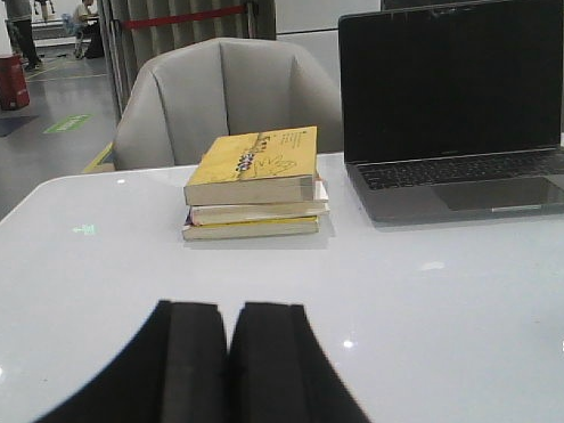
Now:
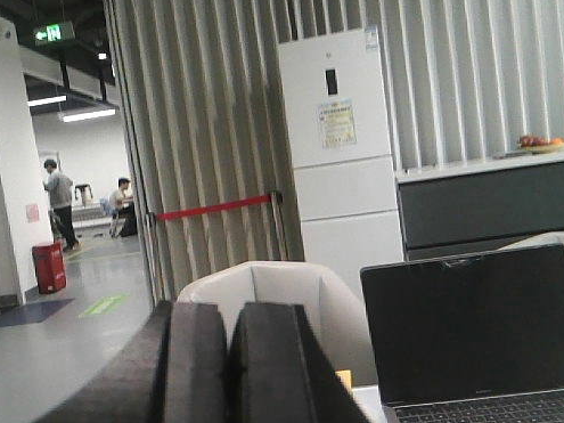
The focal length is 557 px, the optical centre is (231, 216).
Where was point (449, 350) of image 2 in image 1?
[422, 109]
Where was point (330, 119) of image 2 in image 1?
out of view
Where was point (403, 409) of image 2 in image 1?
[367, 166]
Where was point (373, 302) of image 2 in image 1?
[348, 55]
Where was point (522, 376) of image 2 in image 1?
[491, 137]
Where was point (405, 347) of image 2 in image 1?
[376, 104]
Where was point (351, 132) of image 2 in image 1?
out of view
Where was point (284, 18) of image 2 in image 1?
out of view
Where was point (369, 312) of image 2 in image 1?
[343, 66]
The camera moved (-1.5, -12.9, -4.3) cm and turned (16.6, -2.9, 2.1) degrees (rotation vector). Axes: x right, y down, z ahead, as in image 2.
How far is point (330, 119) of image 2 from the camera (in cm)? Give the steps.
In image 1: out of view, so can't triangulate
Depth by eye ~ 331.8 cm
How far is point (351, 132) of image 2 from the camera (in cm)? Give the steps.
In image 1: out of view, so can't triangulate
Depth by eye ~ 331.1 cm
